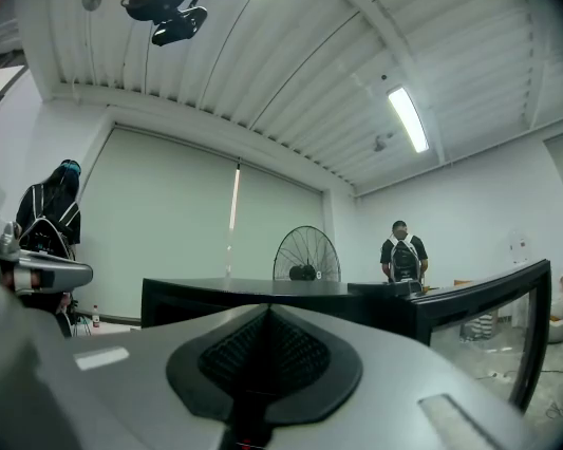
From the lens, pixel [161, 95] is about 1.27 m away.
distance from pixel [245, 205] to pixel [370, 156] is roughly 2.26 m
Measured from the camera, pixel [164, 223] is 1.42 m away.
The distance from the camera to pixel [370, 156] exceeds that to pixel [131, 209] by 1.26 m.
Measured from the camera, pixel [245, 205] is 2.07 m away.
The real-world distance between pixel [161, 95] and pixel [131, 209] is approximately 1.39 m.
